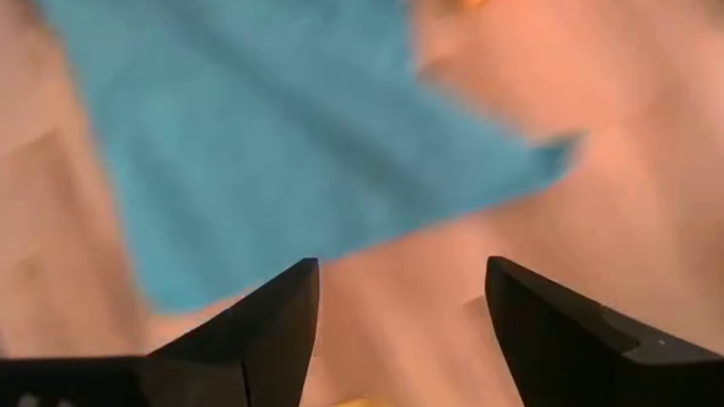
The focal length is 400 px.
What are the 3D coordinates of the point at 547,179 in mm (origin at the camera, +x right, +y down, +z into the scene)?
(116, -15, 245)

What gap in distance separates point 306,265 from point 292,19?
21.1 centimetres

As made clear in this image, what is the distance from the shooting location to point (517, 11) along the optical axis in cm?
25.3

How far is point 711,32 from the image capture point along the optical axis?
245 mm

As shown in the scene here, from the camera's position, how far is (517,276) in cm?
9.0

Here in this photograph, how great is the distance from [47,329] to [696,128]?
0.429 meters

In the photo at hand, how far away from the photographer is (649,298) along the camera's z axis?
0.237 metres

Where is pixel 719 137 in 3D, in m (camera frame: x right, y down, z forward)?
(0.222, -0.041, 0.241)

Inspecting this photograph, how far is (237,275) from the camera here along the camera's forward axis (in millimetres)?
251

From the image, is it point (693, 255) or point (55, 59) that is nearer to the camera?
point (693, 255)

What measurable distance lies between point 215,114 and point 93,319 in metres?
0.152

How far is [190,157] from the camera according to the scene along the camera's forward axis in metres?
0.256

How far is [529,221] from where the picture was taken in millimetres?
244

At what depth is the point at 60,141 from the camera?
261 mm

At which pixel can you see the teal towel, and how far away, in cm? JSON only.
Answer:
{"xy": [250, 144], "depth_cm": 25.5}
